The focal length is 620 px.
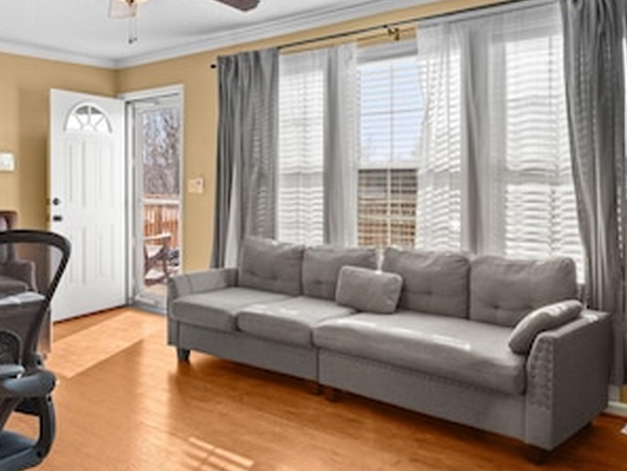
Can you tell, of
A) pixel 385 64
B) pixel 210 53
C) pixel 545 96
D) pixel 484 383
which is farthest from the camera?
pixel 210 53

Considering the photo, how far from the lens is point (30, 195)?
592 cm

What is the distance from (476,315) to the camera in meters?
3.73

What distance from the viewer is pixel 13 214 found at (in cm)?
556

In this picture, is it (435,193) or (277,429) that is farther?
(435,193)

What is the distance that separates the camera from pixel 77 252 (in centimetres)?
589

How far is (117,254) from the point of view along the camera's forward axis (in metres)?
6.30

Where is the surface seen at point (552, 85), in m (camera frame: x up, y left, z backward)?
(0.88, -1.39, -3.62)

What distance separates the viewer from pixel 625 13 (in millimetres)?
3270

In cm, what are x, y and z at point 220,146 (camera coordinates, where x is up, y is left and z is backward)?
(77, 80, -529)

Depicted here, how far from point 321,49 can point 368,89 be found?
0.53 m

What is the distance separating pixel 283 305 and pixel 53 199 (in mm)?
2787

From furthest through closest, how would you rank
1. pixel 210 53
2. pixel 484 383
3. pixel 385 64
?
1. pixel 210 53
2. pixel 385 64
3. pixel 484 383

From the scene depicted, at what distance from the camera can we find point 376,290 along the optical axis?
4.01m

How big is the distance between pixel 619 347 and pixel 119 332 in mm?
3888

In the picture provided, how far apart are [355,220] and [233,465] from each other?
216 centimetres

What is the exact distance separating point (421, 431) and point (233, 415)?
40.9 inches

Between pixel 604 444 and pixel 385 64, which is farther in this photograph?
pixel 385 64

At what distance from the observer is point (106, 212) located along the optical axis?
20.3 feet

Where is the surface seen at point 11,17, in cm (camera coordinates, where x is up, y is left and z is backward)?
(170, 236, -477)

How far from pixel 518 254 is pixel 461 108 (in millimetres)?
986

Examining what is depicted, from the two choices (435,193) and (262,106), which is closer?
(435,193)

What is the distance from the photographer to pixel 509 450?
10.2ft
